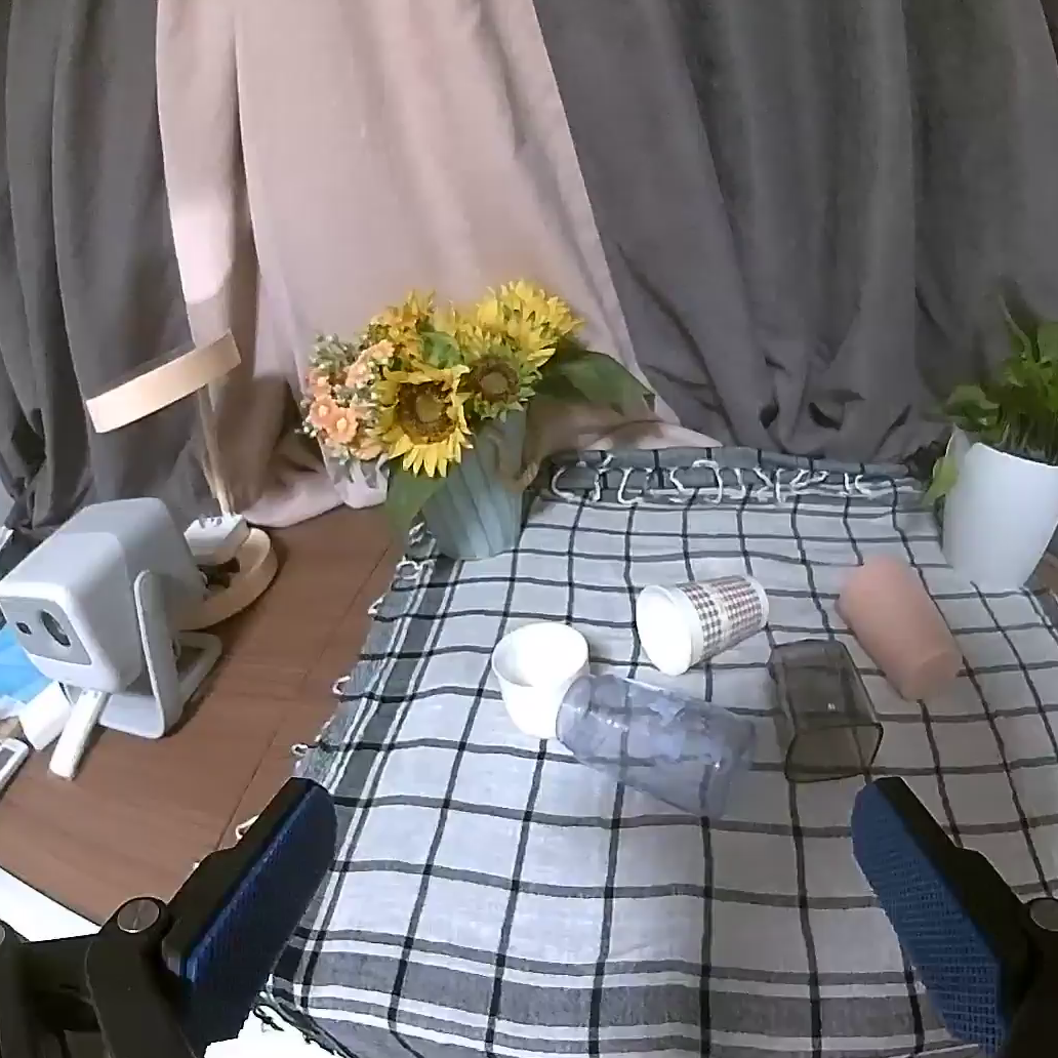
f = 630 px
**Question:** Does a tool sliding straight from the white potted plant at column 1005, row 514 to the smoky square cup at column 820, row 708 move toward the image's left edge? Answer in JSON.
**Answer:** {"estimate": "yes"}

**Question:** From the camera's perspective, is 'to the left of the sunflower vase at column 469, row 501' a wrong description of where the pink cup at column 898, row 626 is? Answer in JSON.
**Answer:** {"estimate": "yes"}

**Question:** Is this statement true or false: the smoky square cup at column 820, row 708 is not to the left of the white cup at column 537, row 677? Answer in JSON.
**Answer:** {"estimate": "true"}

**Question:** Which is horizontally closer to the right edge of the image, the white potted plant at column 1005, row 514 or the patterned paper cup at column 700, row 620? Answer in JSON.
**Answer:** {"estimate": "the white potted plant"}

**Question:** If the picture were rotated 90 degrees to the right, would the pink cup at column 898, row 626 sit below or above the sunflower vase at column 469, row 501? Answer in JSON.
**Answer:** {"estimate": "below"}

